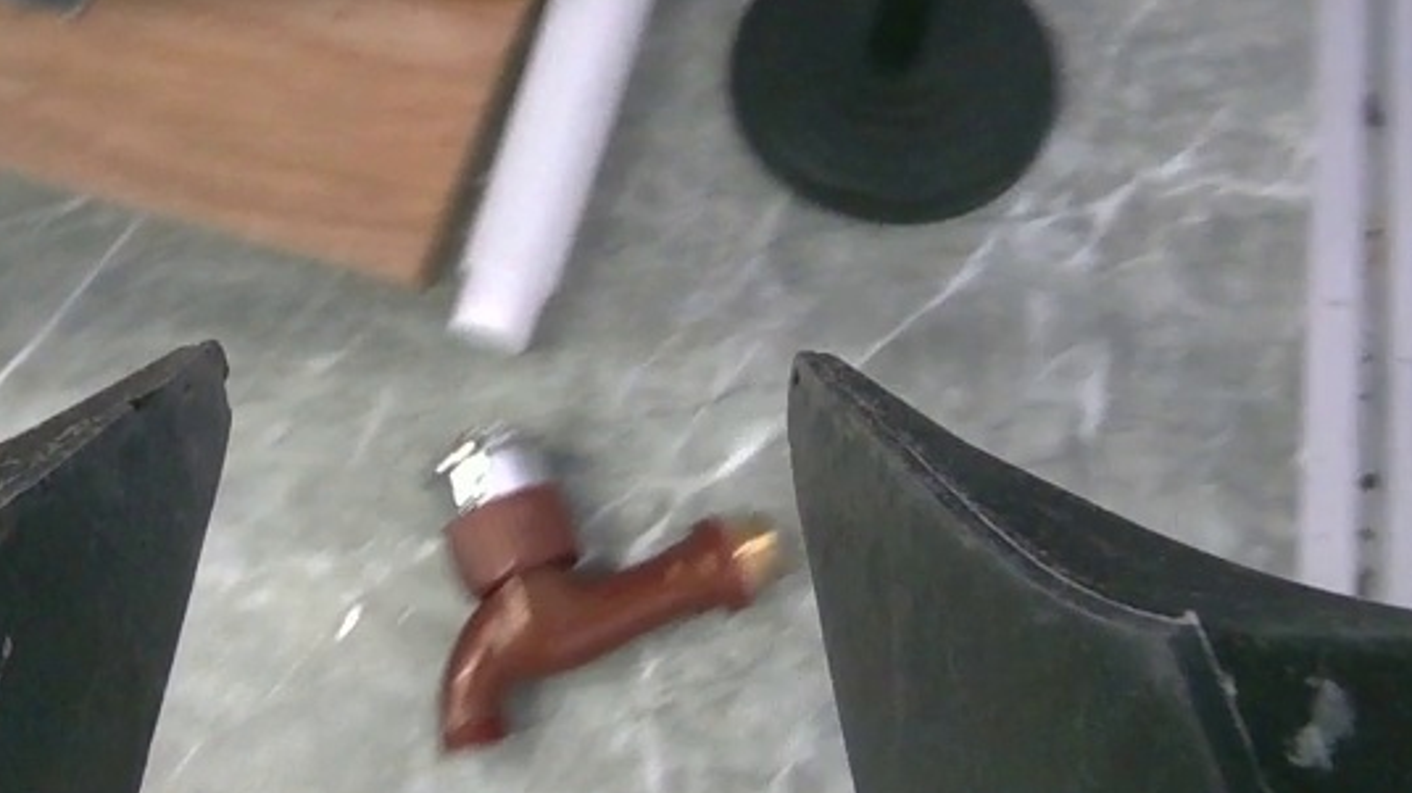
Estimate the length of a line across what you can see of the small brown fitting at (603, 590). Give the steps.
Actual size ≈ 8.0 cm
Opposite edges: (472, 590), (760, 590)
Size in pixels = 760 − 472 = 288 px
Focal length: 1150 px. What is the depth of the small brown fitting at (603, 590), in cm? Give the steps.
Distance from the camera = focal length × actual size ÷ size in pixels = 1150 × 8.0 ÷ 288 = 31.9 cm
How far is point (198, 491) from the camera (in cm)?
13.7
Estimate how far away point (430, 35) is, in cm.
41.6
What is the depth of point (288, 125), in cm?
41.0
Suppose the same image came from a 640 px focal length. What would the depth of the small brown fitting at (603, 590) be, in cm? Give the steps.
Distance from the camera = focal length × actual size ÷ size in pixels = 640 × 8.0 ÷ 288 = 17.8 cm
